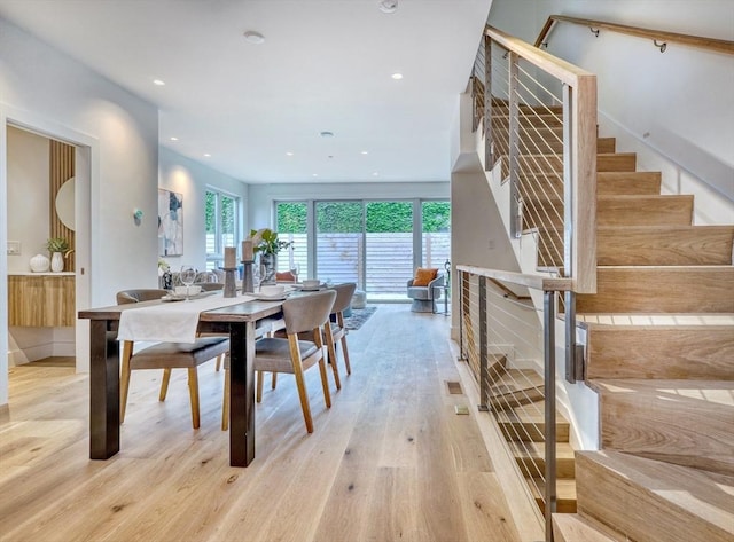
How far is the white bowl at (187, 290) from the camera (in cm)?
263.3
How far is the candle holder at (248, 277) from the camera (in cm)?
285.0
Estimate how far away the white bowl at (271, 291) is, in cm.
280.0
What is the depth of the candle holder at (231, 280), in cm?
267.4
